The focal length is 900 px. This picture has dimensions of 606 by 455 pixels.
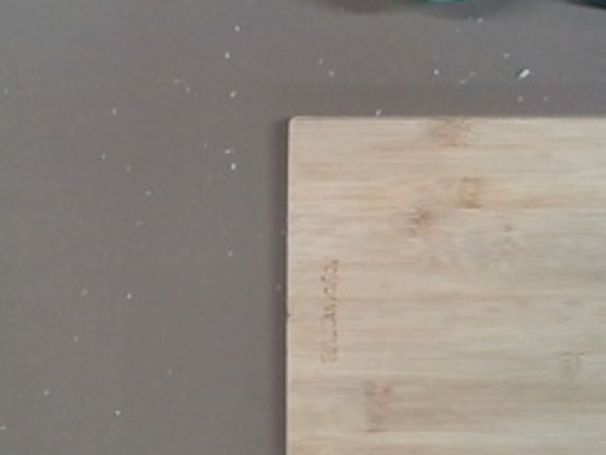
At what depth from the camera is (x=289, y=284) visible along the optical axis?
56.3 cm

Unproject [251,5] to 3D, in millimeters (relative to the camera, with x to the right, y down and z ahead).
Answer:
(-31, -133, 534)

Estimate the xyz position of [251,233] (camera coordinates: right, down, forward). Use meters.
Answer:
(-0.033, 0.003, 0.570)

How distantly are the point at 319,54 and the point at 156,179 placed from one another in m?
0.127

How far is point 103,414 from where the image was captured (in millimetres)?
599

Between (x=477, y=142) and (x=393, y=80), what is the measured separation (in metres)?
0.062

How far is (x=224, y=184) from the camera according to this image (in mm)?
561

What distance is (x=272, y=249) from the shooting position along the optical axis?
573mm

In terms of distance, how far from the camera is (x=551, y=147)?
548 millimetres

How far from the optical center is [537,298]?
22.51 inches

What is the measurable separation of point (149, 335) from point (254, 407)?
8.5cm

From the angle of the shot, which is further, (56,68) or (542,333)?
(542,333)

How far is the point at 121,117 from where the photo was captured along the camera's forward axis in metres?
0.548

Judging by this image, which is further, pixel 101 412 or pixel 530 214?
pixel 101 412

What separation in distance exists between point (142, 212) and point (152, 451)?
0.548 ft

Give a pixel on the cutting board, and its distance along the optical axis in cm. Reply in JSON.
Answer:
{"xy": [502, 305], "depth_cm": 57.2}

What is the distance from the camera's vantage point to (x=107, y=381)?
593 millimetres
